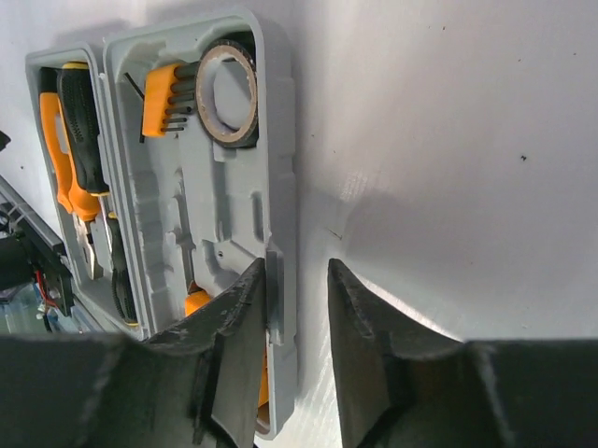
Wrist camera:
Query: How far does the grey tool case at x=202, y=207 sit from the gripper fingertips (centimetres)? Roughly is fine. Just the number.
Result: 6
